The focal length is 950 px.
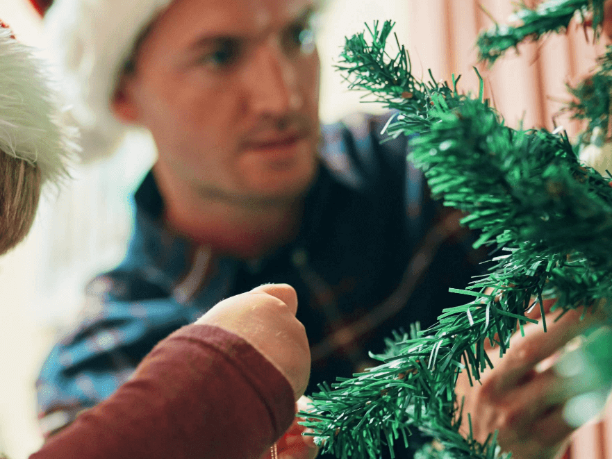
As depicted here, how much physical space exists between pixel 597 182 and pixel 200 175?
2.61 feet

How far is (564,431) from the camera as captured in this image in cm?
70

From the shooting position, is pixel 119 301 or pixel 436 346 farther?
pixel 119 301

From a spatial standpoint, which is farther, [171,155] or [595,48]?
[171,155]

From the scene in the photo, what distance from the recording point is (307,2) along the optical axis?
1221 millimetres

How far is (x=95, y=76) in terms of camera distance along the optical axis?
4.33ft

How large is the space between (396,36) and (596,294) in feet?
0.50

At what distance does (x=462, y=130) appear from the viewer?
0.35 metres

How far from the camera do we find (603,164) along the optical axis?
23.9 inches

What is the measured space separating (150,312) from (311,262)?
0.65 ft

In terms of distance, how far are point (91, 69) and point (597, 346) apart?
115cm

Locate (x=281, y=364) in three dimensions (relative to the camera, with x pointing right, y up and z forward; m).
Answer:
(-0.01, -0.07, 0.48)

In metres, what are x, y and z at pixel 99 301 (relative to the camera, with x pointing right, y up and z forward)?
(-0.26, -0.09, 1.18)

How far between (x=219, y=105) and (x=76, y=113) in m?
0.30

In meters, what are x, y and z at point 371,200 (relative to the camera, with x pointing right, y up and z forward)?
(0.08, 0.03, 1.16)

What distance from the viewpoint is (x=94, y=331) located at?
112 centimetres

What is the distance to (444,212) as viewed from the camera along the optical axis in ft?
3.57

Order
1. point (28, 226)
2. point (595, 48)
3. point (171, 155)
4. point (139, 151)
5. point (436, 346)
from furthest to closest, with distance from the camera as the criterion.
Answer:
point (139, 151), point (171, 155), point (595, 48), point (28, 226), point (436, 346)

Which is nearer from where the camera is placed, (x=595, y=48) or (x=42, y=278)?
(x=595, y=48)

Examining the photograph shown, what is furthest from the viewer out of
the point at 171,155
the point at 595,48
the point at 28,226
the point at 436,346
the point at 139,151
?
the point at 139,151

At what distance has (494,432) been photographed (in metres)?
0.54

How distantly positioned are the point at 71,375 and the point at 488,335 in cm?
71

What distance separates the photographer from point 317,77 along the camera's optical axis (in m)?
1.20
